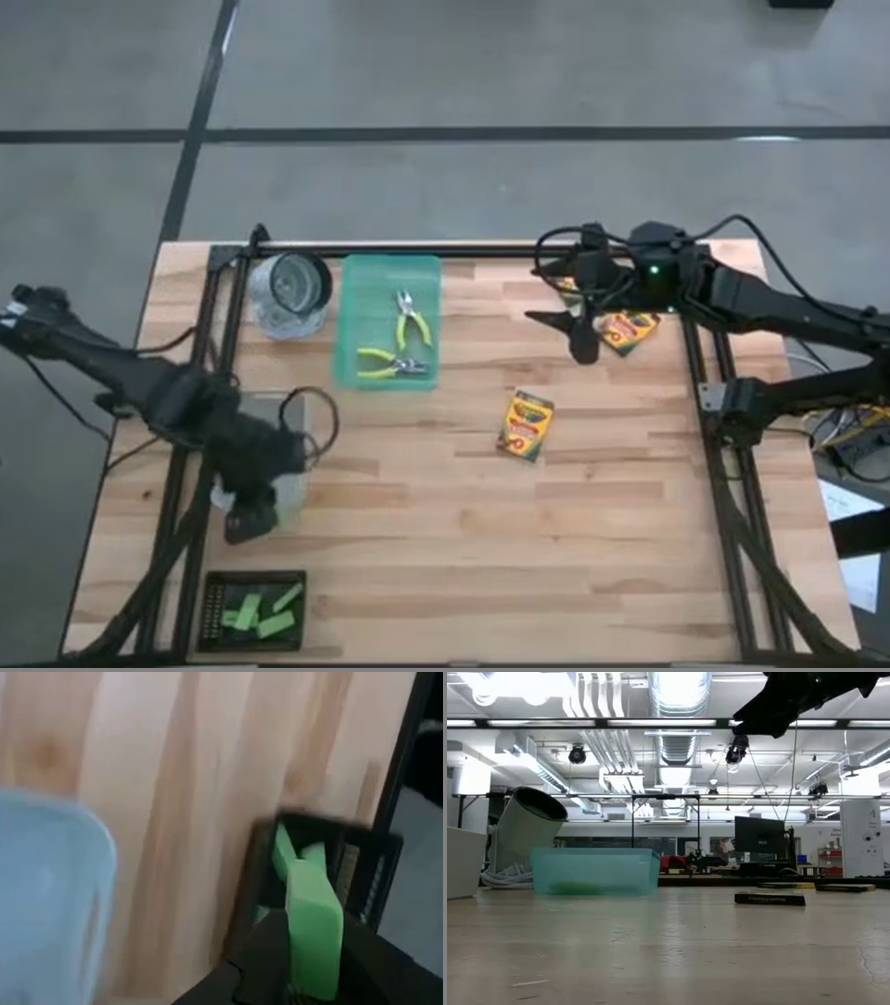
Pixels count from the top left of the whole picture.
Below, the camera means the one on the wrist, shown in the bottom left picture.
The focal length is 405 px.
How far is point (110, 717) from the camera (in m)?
0.230
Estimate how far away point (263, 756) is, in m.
0.282
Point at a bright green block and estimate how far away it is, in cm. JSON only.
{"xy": [310, 914], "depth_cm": 8.6}
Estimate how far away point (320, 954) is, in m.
0.086
